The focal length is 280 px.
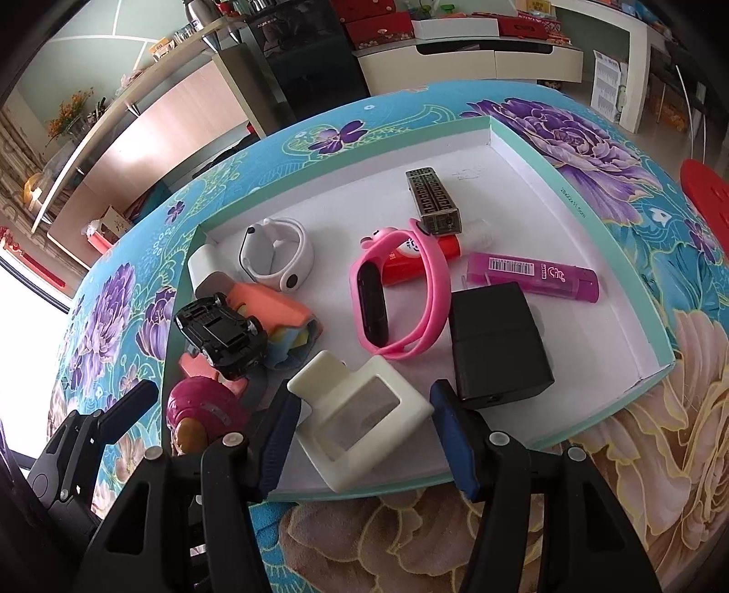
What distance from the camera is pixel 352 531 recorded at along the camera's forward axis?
11.0cm

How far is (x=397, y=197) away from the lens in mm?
198

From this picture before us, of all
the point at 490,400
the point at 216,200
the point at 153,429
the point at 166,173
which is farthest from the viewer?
the point at 166,173

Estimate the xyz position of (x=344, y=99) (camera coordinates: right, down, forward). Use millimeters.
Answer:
(-79, -915, 938)

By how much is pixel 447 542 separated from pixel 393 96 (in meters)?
0.428

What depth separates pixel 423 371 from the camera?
13.8 cm

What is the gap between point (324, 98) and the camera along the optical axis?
0.916m

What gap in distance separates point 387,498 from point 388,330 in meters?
0.090

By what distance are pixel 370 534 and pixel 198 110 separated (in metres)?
1.562

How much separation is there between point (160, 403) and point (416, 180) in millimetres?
266

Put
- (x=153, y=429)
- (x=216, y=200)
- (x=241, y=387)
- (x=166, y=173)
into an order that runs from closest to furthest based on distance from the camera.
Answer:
1. (x=241, y=387)
2. (x=153, y=429)
3. (x=216, y=200)
4. (x=166, y=173)

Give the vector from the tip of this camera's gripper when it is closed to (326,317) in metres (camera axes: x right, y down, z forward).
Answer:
(-0.023, -0.034, 0.040)

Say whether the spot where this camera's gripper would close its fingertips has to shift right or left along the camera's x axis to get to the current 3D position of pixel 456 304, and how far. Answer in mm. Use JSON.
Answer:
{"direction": "right", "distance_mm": 41}

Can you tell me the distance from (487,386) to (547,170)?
0.511ft

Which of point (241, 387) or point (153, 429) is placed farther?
point (153, 429)

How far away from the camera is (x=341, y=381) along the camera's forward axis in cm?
11.5

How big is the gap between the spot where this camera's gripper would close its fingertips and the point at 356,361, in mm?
25

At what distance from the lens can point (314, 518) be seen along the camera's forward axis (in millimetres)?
118

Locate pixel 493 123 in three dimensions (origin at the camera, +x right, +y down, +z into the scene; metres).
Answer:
(0.111, -0.162, 0.179)

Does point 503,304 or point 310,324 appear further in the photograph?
point 310,324

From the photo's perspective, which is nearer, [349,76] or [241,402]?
[241,402]

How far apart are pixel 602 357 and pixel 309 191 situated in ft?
0.815

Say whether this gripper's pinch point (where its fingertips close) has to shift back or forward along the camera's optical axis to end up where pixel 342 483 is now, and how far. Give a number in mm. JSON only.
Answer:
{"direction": "back", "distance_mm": 36}

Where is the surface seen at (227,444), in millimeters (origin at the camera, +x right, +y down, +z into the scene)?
(-42, 40, 72)

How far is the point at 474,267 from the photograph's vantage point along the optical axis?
144 mm

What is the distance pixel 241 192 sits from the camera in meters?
0.272

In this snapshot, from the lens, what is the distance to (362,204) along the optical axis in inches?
8.09
